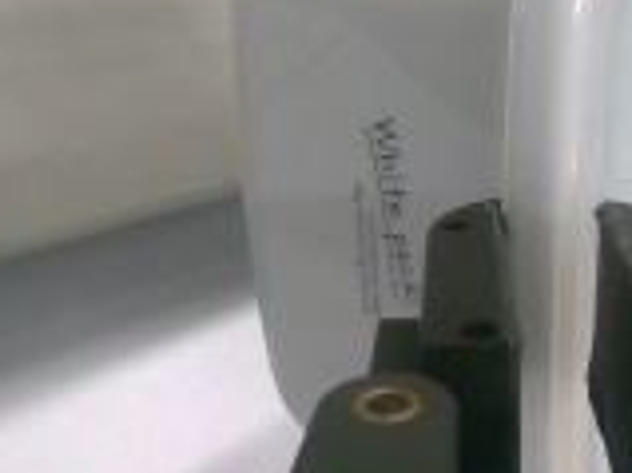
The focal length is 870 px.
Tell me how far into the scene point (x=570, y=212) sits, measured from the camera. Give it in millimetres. Depth: 115mm.
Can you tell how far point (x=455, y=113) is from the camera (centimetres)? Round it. Roughly 14cm.
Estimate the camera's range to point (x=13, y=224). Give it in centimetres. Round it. Its depth is about 31cm.
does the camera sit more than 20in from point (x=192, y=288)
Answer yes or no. No
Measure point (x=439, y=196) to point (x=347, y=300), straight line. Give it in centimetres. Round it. Just about 4cm.
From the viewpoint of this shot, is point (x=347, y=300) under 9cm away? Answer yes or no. No
